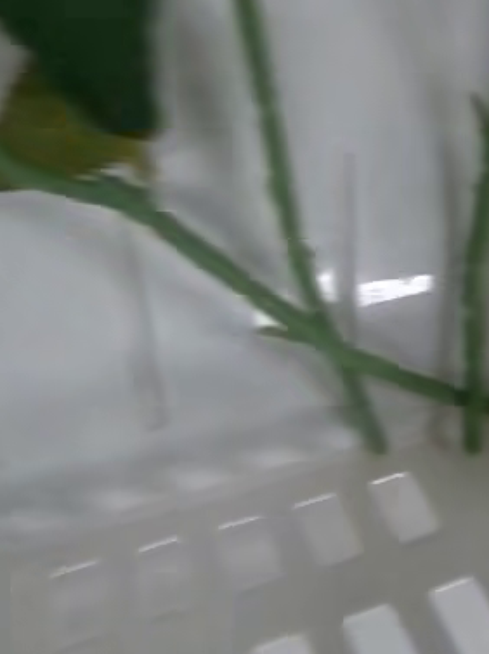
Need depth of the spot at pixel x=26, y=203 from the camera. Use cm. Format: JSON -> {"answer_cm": 15.8}
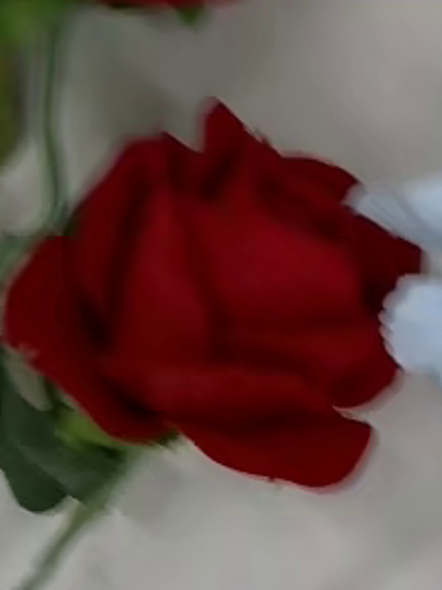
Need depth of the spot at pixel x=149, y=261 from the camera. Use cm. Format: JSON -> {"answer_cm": 16.5}
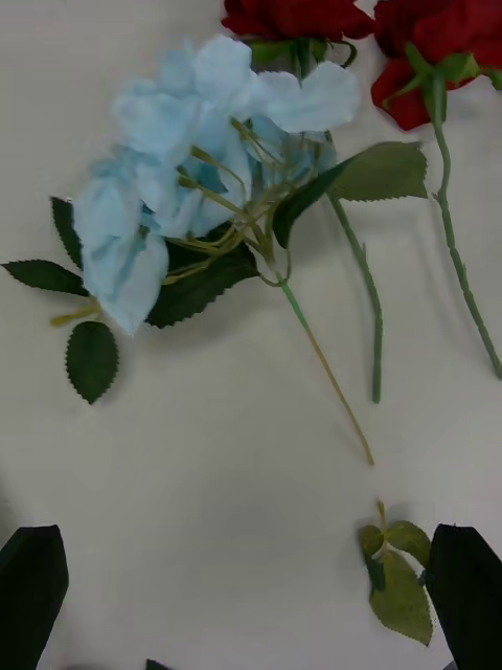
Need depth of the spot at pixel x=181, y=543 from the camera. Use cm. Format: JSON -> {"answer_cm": 26.8}
